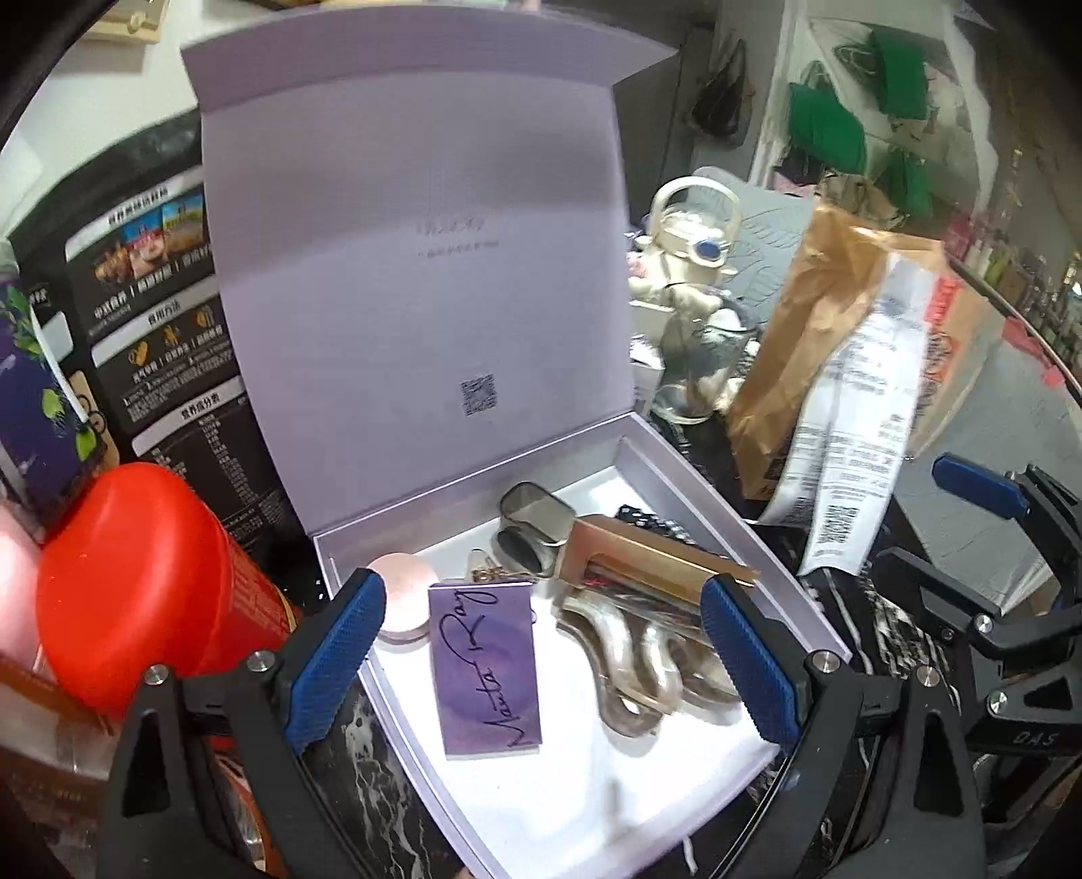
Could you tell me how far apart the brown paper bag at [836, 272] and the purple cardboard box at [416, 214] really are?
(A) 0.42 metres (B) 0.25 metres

(B) 0.25 metres

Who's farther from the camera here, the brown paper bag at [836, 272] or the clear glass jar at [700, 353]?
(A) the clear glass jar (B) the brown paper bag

(A) the clear glass jar

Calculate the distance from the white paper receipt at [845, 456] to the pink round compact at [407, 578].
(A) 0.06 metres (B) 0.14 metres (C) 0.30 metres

(C) 0.30 metres

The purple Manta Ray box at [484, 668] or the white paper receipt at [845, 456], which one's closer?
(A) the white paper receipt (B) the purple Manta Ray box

(B) the purple Manta Ray box

